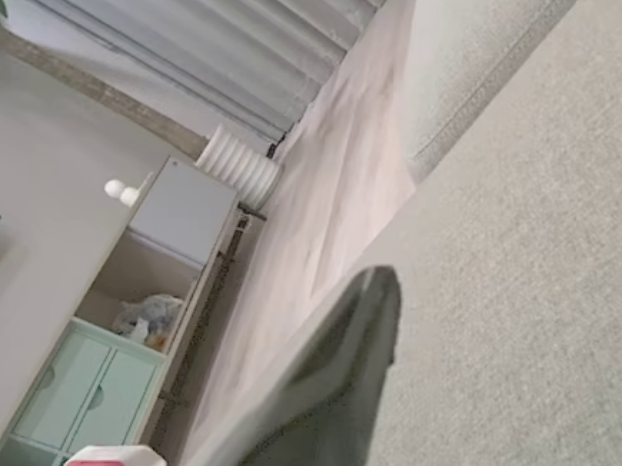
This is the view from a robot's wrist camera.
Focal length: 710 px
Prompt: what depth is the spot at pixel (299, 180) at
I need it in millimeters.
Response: 3159 millimeters

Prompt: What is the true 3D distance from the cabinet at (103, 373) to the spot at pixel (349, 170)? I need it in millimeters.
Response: 1003 millimeters

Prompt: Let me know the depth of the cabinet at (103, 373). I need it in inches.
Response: 99.1 inches

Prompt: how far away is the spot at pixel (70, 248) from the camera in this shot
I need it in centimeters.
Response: 324.2 centimeters

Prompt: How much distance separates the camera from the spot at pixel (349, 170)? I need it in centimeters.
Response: 246.2 centimeters

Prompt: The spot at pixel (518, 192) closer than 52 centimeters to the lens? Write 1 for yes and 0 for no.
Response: 1

